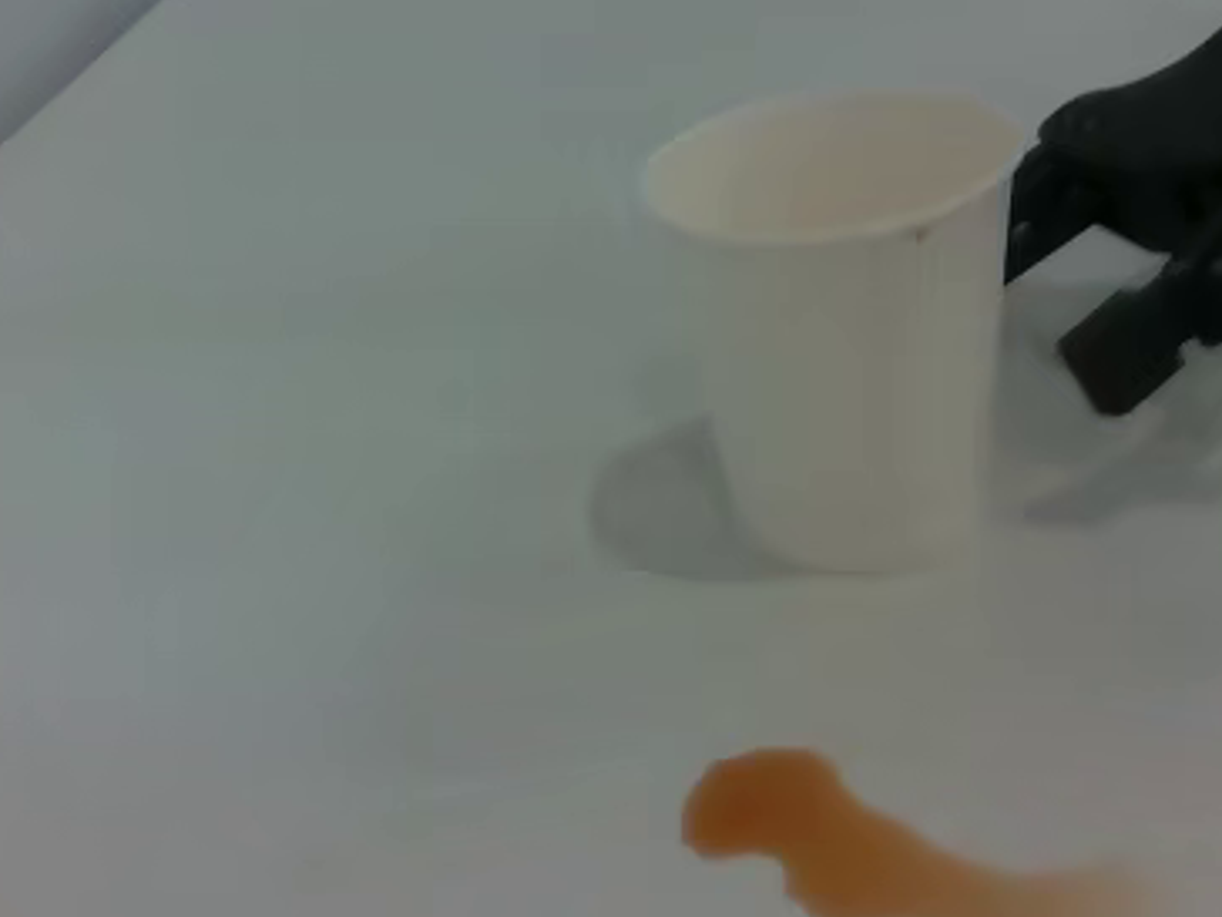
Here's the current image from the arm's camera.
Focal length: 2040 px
**What is the maximum extent of the cup?**
Approx. 0.096 metres

**Width of the cup greater than 0.1 metres?**
No

**What is the true 3D distance from the cup located at column 844, row 317 to the puddle located at column 938, row 895?**
Approx. 0.104 metres

